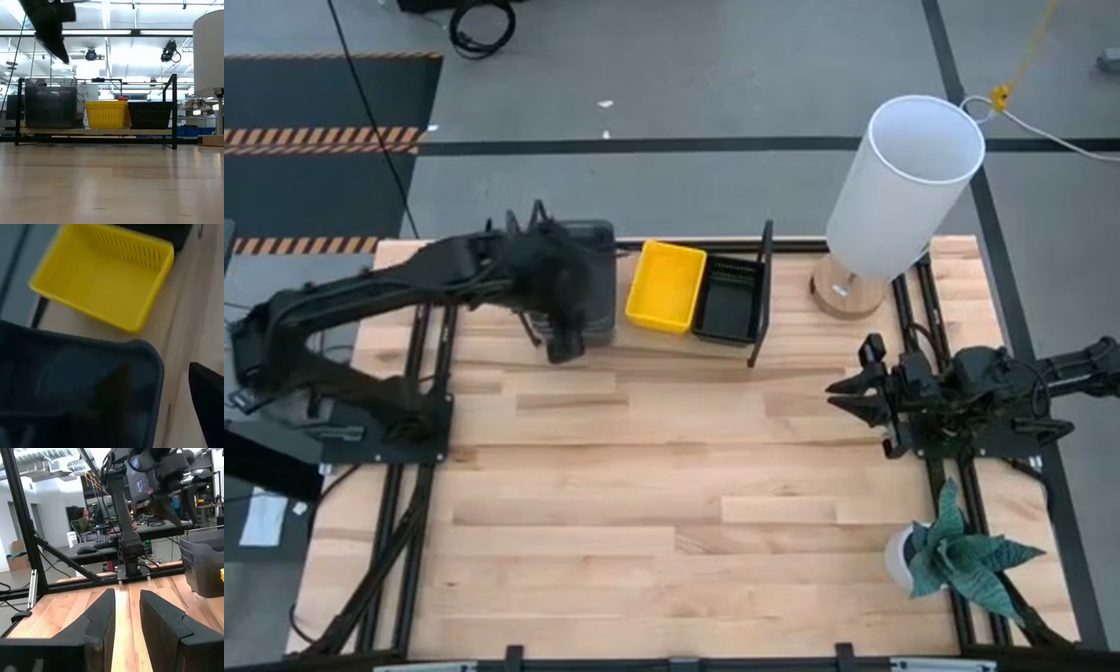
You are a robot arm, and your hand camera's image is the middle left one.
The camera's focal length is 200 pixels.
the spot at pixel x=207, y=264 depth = 0.307 m.
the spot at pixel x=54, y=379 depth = 0.326 m.
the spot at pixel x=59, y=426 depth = 0.035 m.
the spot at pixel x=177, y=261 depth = 0.322 m.
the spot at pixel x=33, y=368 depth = 0.338 m.
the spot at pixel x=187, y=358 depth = 0.288 m.
